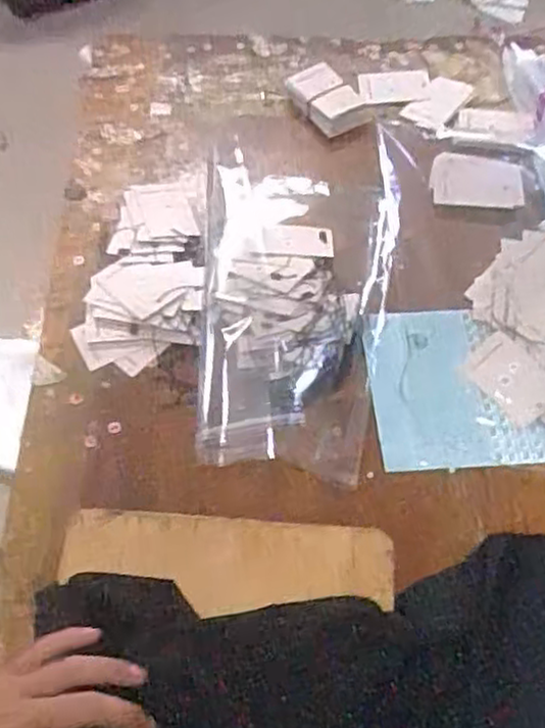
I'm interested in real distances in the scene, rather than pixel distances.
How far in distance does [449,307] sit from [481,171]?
165 mm

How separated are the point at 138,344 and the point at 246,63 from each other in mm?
394

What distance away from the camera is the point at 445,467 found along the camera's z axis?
61.9cm

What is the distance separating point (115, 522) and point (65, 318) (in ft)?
0.71

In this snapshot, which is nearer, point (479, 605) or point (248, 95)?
point (479, 605)

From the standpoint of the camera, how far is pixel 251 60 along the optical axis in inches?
34.44

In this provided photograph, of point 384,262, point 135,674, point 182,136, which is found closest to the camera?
point 135,674

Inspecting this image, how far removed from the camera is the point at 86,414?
0.65m

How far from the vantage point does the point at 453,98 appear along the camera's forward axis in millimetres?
824

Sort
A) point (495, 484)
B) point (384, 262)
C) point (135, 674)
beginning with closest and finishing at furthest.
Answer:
point (135, 674), point (495, 484), point (384, 262)

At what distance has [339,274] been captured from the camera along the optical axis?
695 millimetres

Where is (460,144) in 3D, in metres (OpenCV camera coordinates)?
(0.192, -0.222, 0.774)

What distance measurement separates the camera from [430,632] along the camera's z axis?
52.8 cm

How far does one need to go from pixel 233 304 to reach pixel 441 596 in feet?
1.01

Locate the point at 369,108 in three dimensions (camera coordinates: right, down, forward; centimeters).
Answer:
(10.5, -27.3, 81.6)

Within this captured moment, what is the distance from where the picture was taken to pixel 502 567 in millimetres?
558

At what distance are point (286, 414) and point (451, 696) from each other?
0.777ft

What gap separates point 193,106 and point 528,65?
1.210 ft

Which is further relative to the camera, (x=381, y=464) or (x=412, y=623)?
(x=381, y=464)

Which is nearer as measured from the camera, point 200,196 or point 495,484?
point 495,484

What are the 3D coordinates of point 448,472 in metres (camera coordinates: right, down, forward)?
(0.146, 0.090, 0.615)

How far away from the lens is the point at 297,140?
2.682 feet

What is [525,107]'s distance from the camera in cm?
83.7
